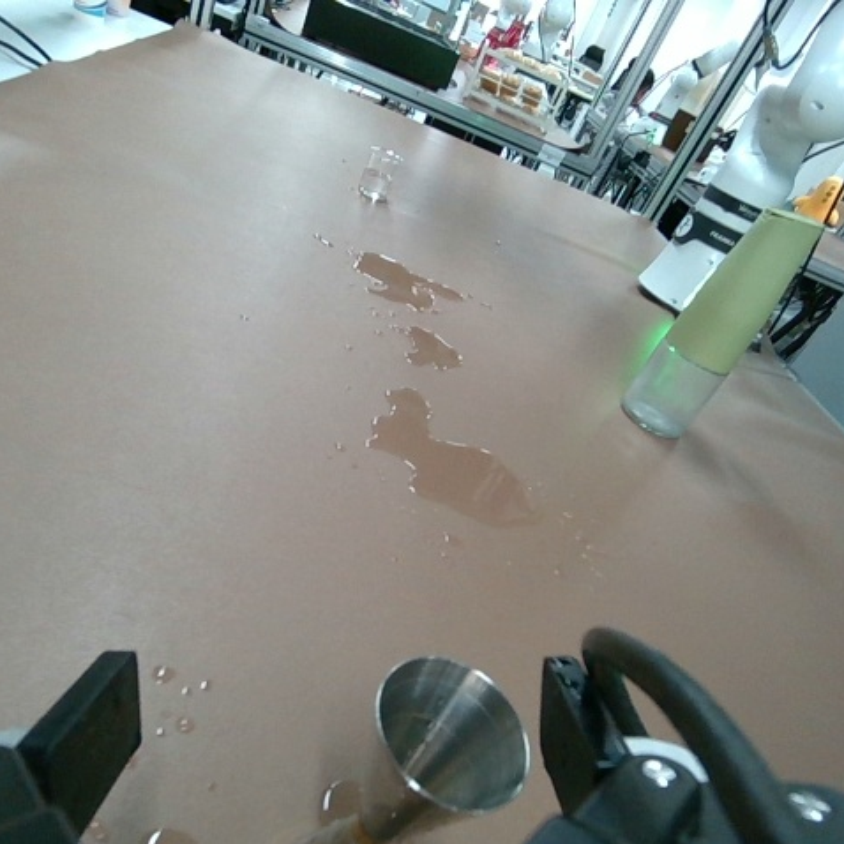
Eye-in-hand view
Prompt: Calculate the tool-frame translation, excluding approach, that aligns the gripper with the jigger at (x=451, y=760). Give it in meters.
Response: 0.031 meters to the right, 0.044 meters down

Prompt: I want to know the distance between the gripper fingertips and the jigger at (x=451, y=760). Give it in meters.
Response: 0.070 meters

